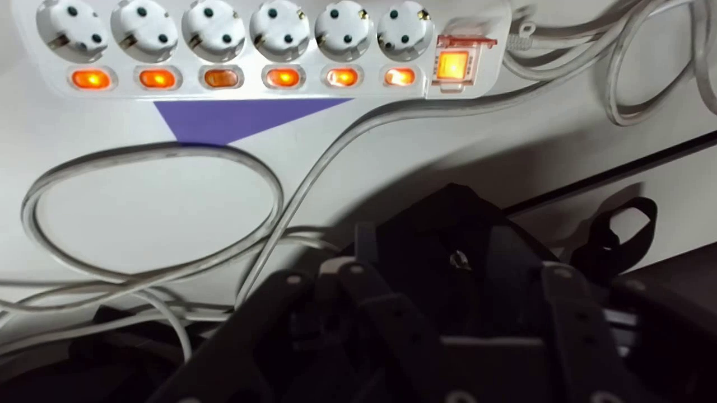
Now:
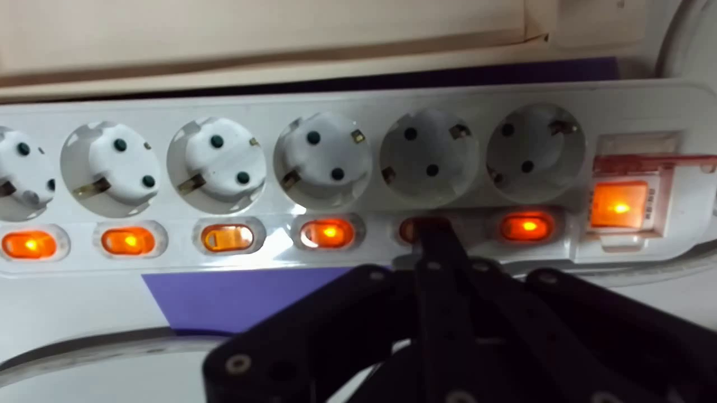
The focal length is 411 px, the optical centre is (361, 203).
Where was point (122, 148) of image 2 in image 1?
[143, 13]
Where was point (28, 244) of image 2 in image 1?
[90, 79]
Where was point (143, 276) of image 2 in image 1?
[157, 105]
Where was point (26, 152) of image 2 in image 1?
[74, 13]
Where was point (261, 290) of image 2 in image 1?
[239, 116]
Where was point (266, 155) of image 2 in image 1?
[245, 25]
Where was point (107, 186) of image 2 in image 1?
[135, 40]
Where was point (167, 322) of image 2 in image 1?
[175, 138]
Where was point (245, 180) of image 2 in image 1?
[228, 40]
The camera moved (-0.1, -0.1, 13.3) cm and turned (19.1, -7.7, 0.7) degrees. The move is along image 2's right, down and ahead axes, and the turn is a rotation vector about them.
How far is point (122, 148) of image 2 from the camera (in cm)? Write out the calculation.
Same point in image 1: (143, 13)
Lens distortion: small
Corrected for the turn = (143, 13) rotated by (-19.1, 7.7, -0.7) degrees = (223, 170)
Parallax in x = 223 − 122 = 101 px
Pixels from centre = 223 − 361 = -138 px
Depth = (focal length × move right − pixels from centre × move ahead) / parallax = (411 × (-0.1) − (-138) × 13.3) / 101 = (-41.1 − (-1835.4)) / 101 = 1794.3 / 101 = 17.8 cm
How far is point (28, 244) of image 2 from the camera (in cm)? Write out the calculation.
Same point in image 1: (90, 79)
Lens distortion: small
Corrected for the turn = (90, 79) rotated by (-19.1, 7.7, -0.7) degrees = (171, 226)
Parallax in x = 171 − 28 = 143 px
Pixels from centre = 171 − 361 = -190 px
Depth = (focal length × move right − pixels from centre × move ahead) / parallax = (411 × (-0.1) − (-190) × 13.3) / 143 = (-41.1 − (-2527)) / 143 = 2485.9 / 143 = 17.4 cm
